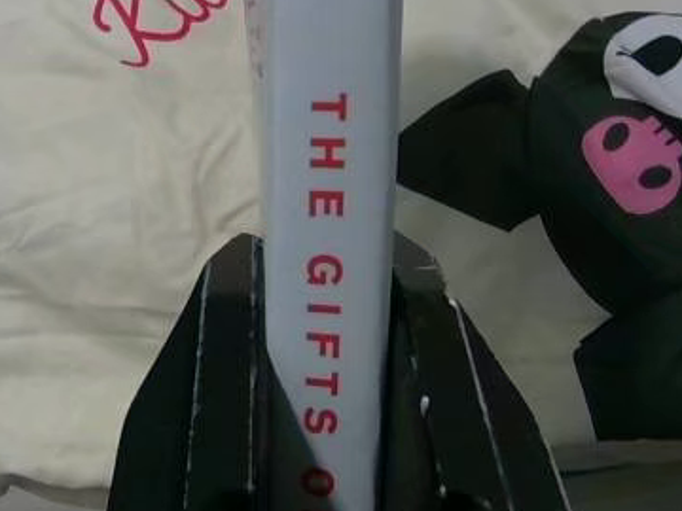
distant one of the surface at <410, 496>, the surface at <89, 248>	The surface at <89, 248>
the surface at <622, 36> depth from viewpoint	317 mm
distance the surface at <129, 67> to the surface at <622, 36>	207 mm
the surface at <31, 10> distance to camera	347 mm
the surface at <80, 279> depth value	323 mm
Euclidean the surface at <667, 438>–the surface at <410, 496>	265 mm
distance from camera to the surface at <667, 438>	307 mm
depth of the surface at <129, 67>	334 mm
